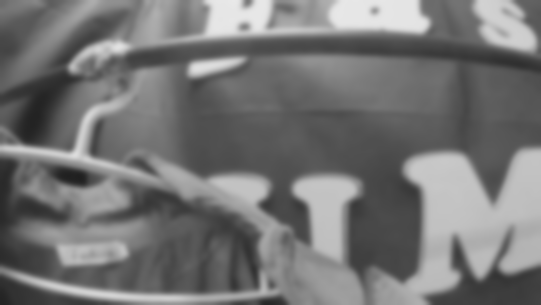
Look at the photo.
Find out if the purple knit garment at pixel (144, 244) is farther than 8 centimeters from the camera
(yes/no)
yes

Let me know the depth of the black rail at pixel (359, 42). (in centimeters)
around 14.2 centimeters

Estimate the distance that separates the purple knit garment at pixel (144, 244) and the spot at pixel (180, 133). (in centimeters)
around 43.8 centimeters

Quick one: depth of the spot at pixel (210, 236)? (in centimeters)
around 18.5 centimeters

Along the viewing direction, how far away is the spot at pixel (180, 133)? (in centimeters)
around 57.4 centimeters

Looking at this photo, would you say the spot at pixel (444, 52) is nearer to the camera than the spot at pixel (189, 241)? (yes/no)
yes

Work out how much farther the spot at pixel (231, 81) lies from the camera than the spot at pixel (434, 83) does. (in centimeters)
around 12.8 centimeters

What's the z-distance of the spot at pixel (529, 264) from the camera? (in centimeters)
around 31.6 centimeters

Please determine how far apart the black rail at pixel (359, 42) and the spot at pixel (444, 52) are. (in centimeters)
around 5.4 centimeters

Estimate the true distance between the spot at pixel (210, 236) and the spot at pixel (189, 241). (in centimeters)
around 1.6 centimeters

